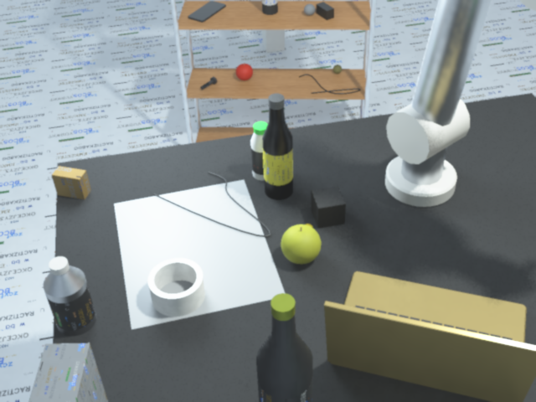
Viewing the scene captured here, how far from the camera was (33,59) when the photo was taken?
12.345 feet

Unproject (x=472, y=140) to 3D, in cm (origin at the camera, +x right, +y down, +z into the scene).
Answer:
(46.2, -13.7, 161.5)

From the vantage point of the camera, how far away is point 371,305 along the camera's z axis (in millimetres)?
1247

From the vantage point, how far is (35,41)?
3906mm

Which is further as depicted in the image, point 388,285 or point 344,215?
point 344,215

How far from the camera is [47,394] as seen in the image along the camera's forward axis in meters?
0.905

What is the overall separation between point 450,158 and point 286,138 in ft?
1.330

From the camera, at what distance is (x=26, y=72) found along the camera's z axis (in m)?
3.662

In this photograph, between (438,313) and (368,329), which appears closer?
(368,329)

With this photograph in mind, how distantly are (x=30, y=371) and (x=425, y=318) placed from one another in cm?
150.6

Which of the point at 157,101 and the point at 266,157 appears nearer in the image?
the point at 266,157

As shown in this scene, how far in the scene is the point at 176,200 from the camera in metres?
1.490

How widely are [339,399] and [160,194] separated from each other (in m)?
0.608

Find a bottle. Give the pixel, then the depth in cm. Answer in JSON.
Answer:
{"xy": [284, 358], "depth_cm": 91.7}

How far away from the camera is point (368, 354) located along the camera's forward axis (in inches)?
43.42

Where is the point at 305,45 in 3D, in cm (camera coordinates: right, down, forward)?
(19.7, -82.0, 377.8)

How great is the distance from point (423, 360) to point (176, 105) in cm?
251.7

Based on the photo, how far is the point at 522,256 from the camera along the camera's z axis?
4.395 ft
